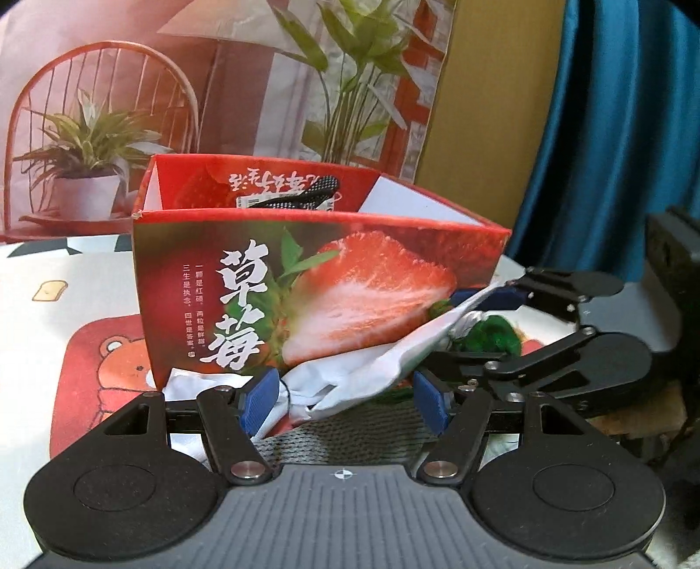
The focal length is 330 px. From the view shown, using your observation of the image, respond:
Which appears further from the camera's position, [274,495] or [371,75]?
[371,75]

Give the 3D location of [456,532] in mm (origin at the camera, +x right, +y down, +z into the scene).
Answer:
(18, 39, 41)

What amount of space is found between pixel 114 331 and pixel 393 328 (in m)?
0.24

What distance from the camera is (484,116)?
2.218 ft

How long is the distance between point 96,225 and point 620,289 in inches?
29.13

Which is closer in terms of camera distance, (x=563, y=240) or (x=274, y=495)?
(x=274, y=495)

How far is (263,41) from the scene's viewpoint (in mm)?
439

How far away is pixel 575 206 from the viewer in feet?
1.79

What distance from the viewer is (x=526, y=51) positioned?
1.878ft

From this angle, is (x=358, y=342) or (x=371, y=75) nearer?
(x=358, y=342)

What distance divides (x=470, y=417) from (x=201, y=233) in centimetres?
14.2

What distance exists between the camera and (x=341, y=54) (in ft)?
1.69

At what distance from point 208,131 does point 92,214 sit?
0.27 metres

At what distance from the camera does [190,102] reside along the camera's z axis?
44.7 cm

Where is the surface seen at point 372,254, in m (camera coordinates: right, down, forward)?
(0.016, -0.027, 0.209)

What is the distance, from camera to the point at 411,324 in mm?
272

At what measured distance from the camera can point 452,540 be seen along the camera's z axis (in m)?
0.04

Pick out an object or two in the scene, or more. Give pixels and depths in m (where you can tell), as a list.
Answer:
- blue curtain (613,131)
- white translucent bag (372,363)
- red strawberry box (306,280): 0.195 m
- tablecloth (105,350): 0.207 m
